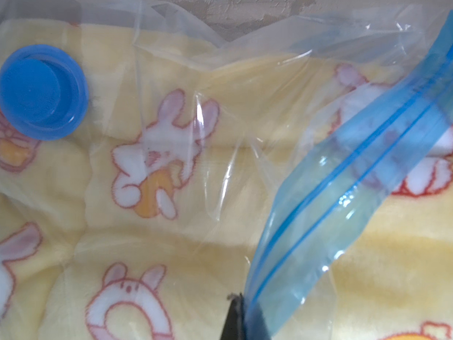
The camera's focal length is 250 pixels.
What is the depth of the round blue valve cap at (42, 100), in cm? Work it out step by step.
Actual size ~ 6.6 cm
Edge pixels: (42, 44), (42, 139)
Apparent size = 139 - 44 = 95 px
Depth = focal length * actual size / apparent size = 250 * 6.6 / 95 = 17.4 cm
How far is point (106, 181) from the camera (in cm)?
18.4
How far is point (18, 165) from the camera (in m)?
0.179
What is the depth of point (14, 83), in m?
0.166
